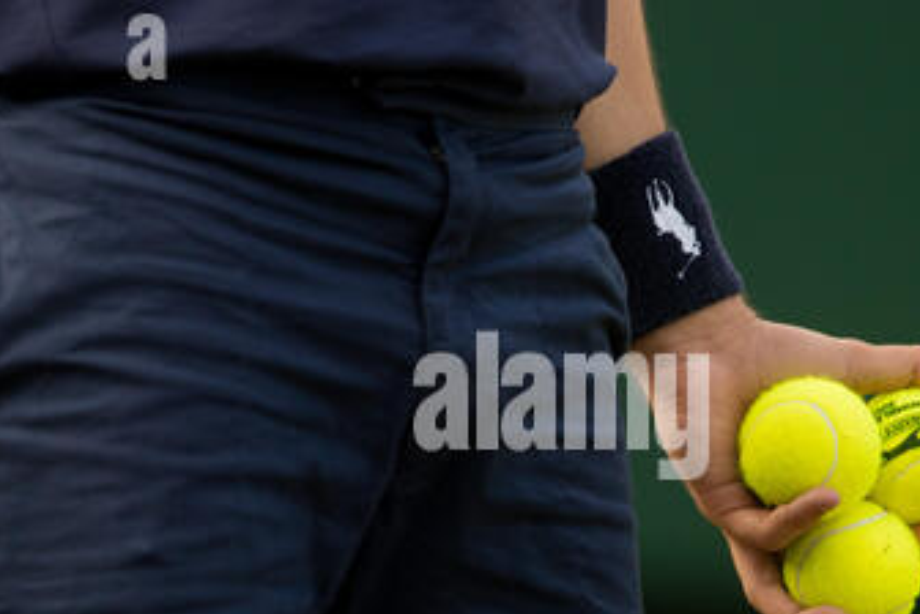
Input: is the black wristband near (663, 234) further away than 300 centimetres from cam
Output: No.
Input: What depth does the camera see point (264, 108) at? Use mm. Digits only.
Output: 1203
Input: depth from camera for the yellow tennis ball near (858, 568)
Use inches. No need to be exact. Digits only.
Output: 59
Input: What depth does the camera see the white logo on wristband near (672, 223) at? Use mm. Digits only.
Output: 1447
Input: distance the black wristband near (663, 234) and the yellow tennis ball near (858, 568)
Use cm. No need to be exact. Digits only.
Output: 20
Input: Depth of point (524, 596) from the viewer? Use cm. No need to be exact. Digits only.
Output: 128
